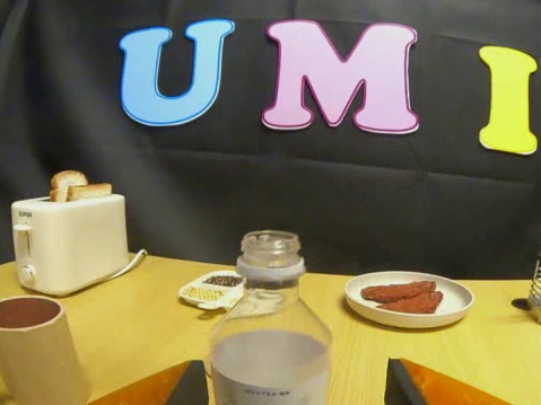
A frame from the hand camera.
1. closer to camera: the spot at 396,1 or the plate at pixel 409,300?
The nearer one is the plate at pixel 409,300.
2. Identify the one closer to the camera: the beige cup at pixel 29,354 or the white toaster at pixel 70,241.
That's the beige cup.
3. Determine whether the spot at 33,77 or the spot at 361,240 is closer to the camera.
The closer one is the spot at 361,240.
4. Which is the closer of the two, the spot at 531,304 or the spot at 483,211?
That's the spot at 531,304.
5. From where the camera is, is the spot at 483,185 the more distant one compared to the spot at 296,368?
yes
